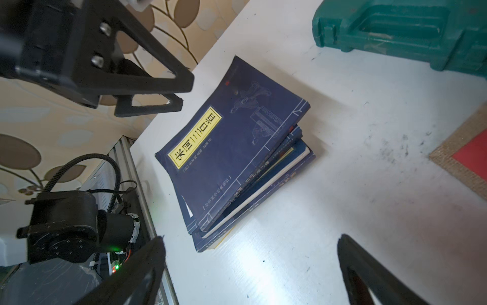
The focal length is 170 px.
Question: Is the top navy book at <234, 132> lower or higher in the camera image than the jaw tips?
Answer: higher

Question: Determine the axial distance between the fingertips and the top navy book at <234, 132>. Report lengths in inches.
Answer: around 5.8 in

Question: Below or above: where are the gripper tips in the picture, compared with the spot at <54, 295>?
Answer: above

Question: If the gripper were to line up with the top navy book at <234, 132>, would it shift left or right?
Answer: left

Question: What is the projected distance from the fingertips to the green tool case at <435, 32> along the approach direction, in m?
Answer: around 0.171 m

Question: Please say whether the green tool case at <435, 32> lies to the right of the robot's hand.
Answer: yes

